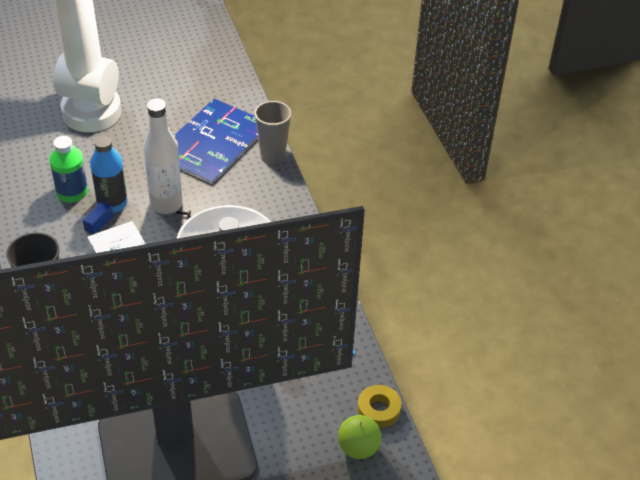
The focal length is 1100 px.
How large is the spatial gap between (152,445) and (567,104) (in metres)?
2.400

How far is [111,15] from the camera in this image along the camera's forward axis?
2.403m

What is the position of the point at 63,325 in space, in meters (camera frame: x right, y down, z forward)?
(-0.324, 0.108, 1.381)

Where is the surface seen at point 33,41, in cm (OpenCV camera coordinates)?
(-61.0, -42.2, 233.0)

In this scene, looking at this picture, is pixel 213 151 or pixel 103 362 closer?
pixel 103 362

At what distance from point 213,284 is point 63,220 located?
661 millimetres

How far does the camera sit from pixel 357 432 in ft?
5.286

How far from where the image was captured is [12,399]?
1459 mm

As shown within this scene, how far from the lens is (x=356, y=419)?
162.7 centimetres

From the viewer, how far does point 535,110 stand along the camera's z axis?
142.59 inches

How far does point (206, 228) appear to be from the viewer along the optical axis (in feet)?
6.363

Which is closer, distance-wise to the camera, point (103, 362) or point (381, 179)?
point (103, 362)

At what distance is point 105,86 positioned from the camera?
6.840 feet

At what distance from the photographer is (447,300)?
9.989 ft

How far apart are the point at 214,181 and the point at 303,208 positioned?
0.179 m

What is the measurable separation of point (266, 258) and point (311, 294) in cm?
10.7
